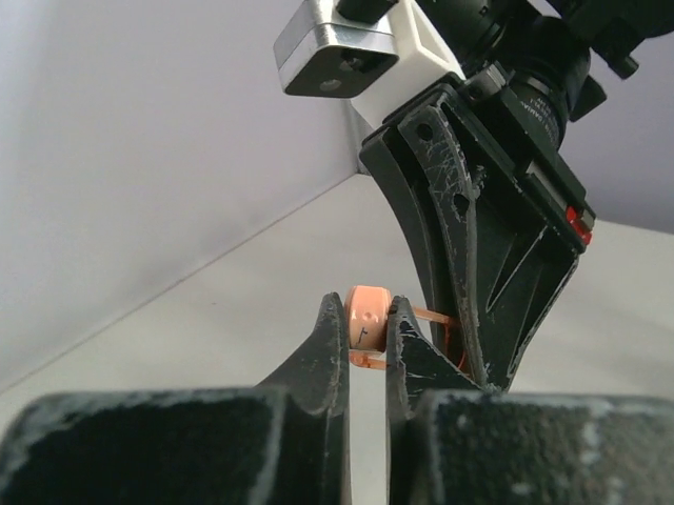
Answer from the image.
When pixel 588,156 and pixel 587,87 are compared by camera distance, the farther is pixel 588,156.
Between pixel 28,287 and pixel 218,118, the one lying at greater depth is pixel 218,118.
In the real scene, pixel 218,118 and pixel 302,135 are separated by 176 mm, point to point.
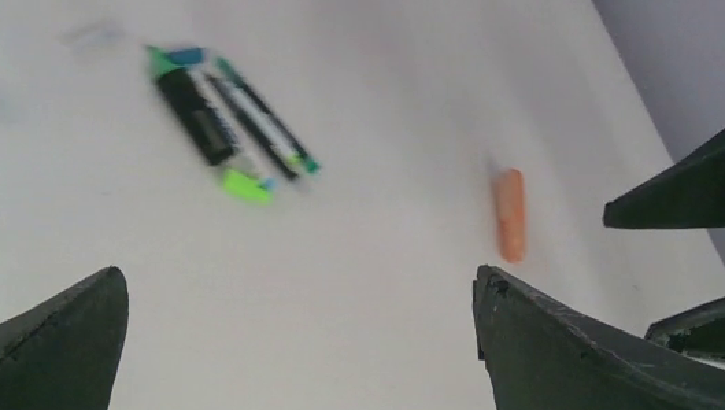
When pixel 572,194 and pixel 221,215 are compared by camera distance, the farther is pixel 572,194.
Between pixel 332,22 and pixel 555,99, the one lying at greater depth is pixel 555,99.
In the real scene, pixel 332,22 and pixel 555,99 are separated by 276 mm, point to point.
